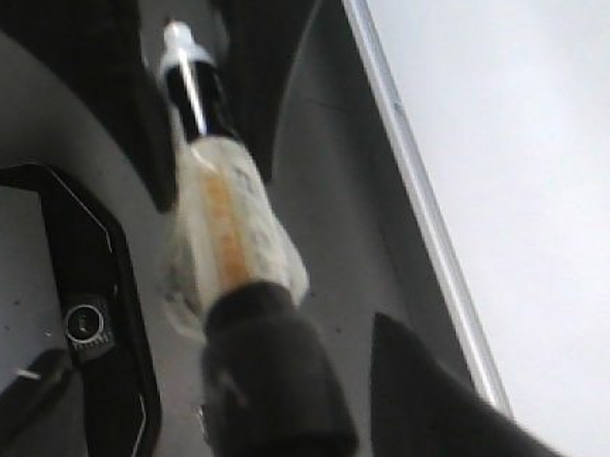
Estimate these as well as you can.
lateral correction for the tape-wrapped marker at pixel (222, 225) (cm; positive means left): +0.2
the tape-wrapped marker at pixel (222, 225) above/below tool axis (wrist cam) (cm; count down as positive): -2.3
